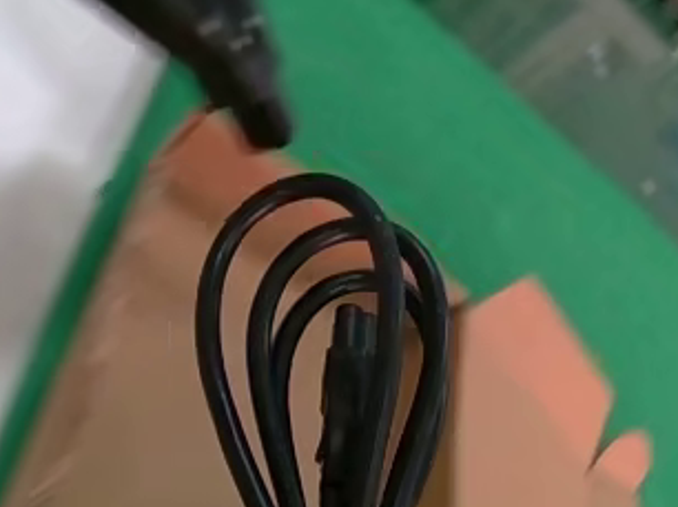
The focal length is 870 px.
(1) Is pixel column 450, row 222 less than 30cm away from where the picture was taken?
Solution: No
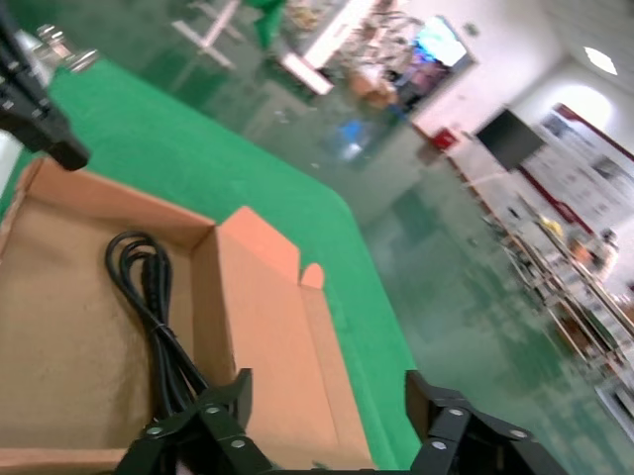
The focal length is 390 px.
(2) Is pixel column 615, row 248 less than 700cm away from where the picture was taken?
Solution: Yes
